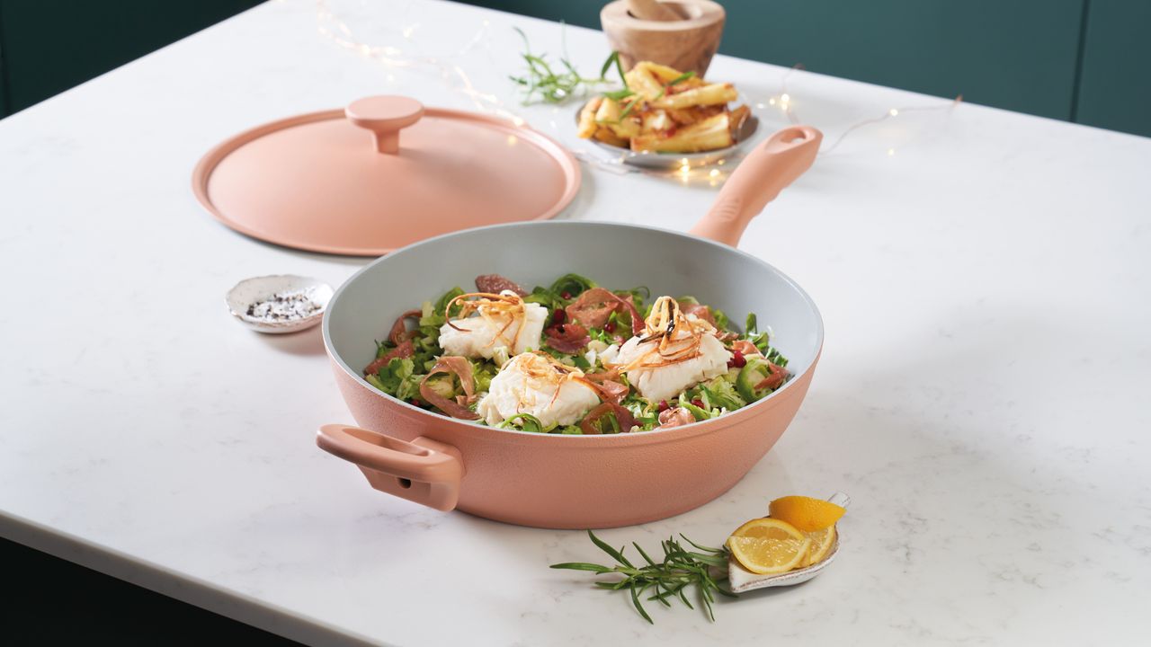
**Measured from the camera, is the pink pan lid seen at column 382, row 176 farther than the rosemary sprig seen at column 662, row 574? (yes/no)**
Yes.

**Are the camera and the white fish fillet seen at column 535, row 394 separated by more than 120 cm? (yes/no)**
No.

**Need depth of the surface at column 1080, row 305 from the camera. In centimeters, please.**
115.8

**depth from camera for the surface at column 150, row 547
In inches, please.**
35.1

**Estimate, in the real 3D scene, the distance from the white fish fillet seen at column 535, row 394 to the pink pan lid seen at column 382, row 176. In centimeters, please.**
38.9

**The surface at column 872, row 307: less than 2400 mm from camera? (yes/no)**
Yes.

